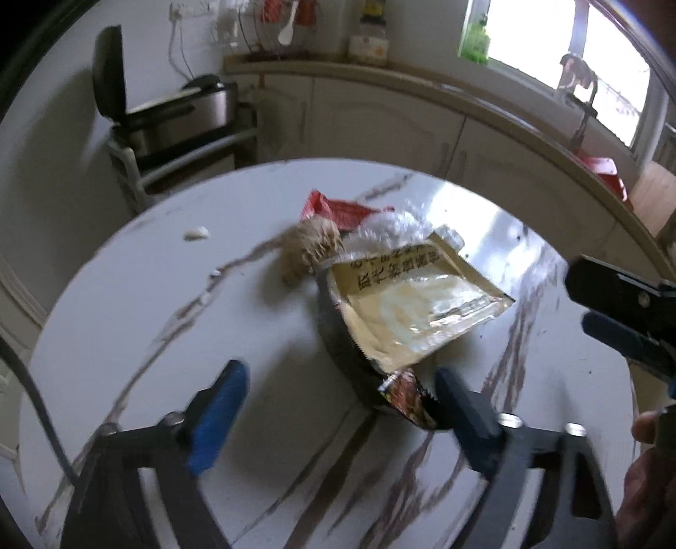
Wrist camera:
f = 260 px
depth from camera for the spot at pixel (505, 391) 16.2 cm
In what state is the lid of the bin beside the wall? Open and upright
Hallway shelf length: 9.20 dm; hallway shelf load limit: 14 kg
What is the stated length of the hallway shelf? 9.20 dm
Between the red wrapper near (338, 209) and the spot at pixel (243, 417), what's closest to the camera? the spot at pixel (243, 417)
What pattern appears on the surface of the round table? Brown marble-like veins on white
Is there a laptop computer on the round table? No, there is no laptop computer on the table.
